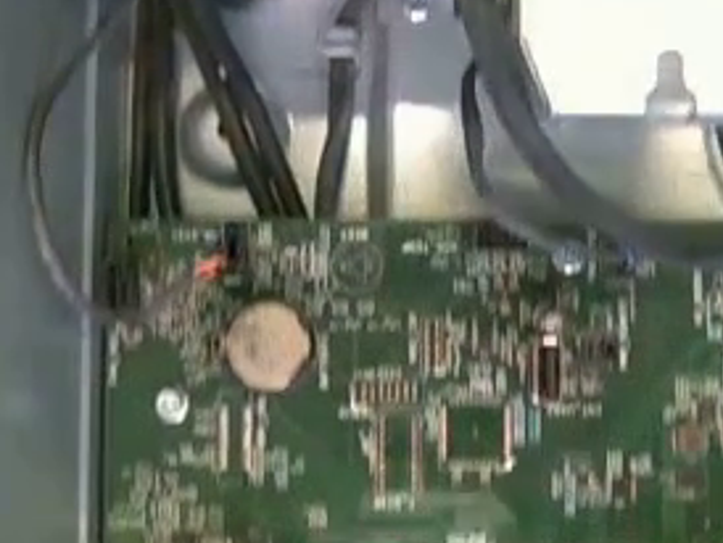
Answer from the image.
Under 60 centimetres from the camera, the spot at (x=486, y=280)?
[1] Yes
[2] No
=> 1
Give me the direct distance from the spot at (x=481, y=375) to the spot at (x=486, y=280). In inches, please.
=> 0.9 inches
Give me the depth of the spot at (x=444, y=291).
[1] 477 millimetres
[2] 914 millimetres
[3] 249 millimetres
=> 3
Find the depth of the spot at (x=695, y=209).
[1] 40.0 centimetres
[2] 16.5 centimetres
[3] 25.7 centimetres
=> 3
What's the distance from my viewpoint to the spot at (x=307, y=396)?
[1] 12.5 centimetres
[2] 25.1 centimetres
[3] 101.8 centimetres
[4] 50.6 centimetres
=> 2
